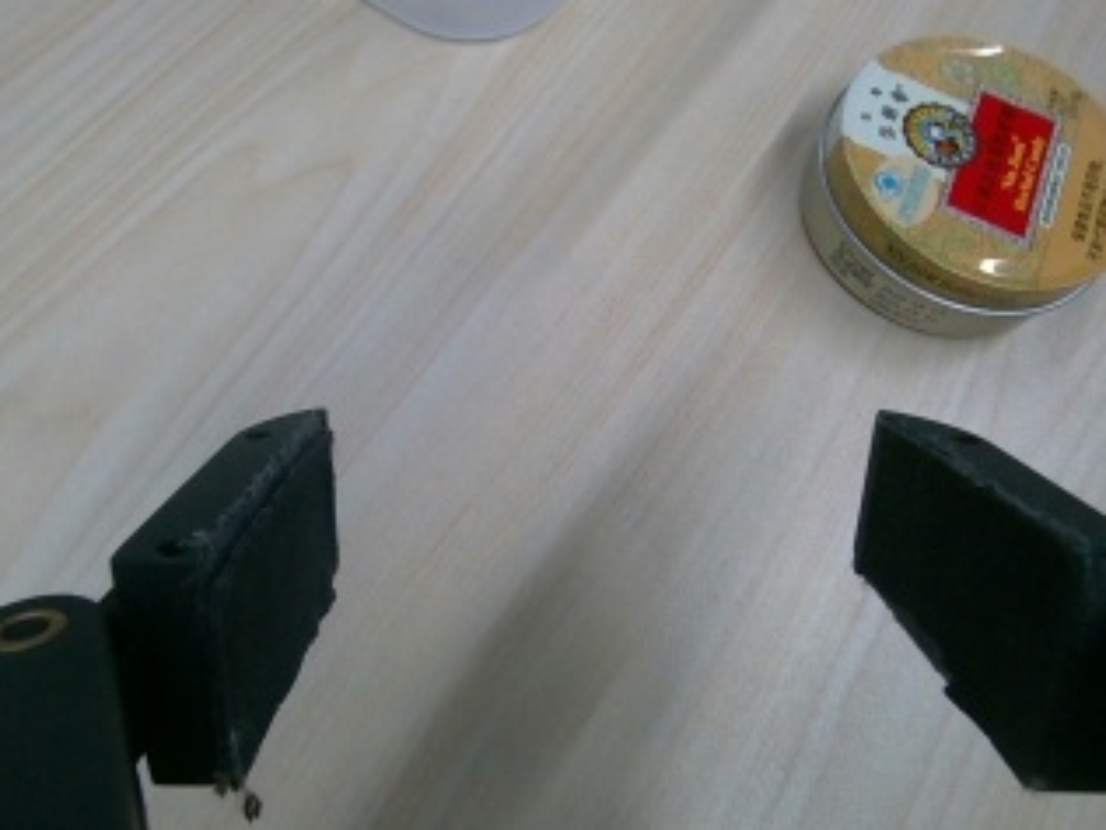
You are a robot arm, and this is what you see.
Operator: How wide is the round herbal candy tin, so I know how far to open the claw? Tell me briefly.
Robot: Somewhere near 0.068 m.
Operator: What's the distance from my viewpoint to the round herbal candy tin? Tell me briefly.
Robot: Around 0.167 m.
